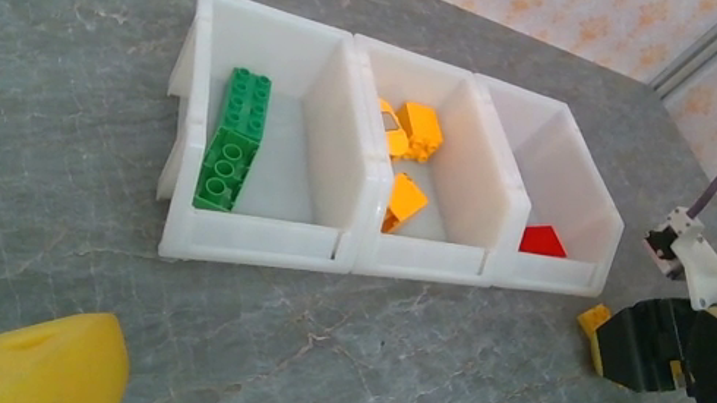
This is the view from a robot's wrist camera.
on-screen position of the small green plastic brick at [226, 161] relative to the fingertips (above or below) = Above
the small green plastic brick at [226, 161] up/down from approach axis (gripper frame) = 11.6 cm down
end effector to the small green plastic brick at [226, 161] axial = 26.4 cm
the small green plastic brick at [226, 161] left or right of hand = Left
